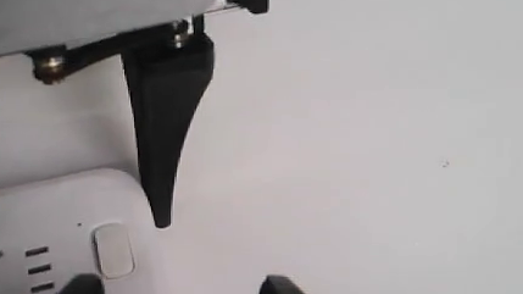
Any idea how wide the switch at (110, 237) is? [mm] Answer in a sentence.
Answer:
The true width of the switch at (110, 237) is 12 millimeters.
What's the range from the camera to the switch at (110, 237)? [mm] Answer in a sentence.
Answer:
Along the camera's viewing axis, the switch at (110, 237) is 206 millimeters out.
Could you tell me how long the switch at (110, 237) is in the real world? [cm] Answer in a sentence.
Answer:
End to end, the switch at (110, 237) spans about 1.9 centimeters.
